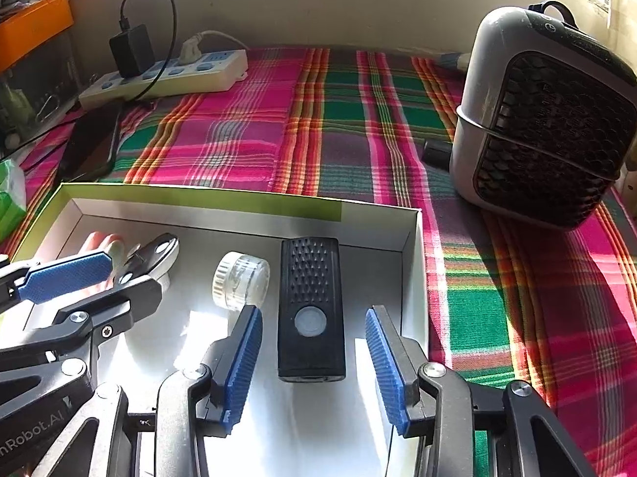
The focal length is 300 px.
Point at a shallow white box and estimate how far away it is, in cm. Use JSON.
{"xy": [215, 208], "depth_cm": 15.6}
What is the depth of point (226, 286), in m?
0.126
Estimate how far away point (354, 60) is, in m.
0.335
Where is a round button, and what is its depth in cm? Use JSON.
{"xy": [310, 322], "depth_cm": 11.8}
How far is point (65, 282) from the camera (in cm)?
11.5
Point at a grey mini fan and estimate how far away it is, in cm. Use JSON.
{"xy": [542, 115], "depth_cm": 11.1}
